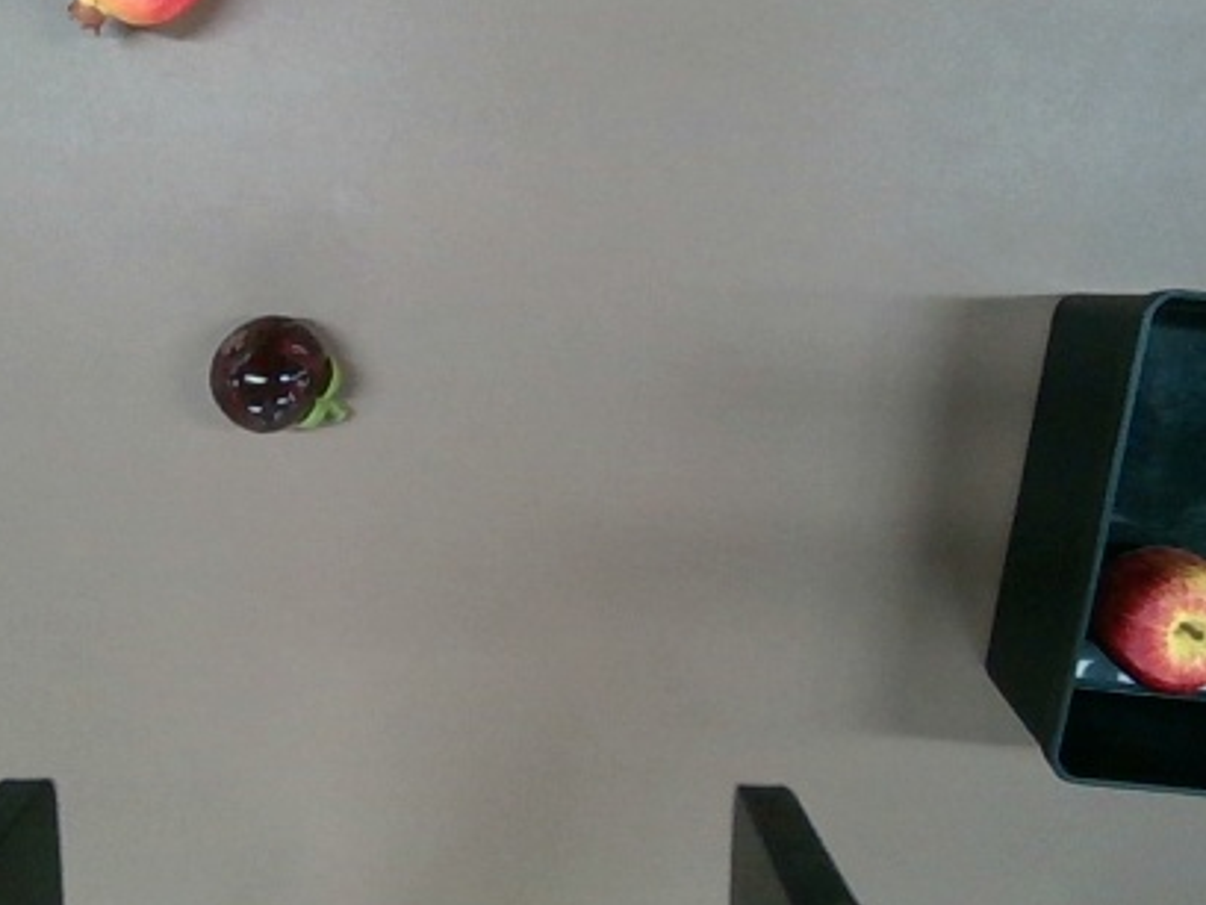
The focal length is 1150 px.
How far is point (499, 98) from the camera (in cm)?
59.7
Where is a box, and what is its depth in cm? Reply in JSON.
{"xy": [1175, 431], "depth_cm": 62.0}
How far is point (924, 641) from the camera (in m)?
0.646
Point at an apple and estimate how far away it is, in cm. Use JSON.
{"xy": [1169, 614], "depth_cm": 57.1}
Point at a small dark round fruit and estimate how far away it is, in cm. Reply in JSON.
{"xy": [275, 378], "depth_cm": 57.5}
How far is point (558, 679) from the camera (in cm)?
65.5
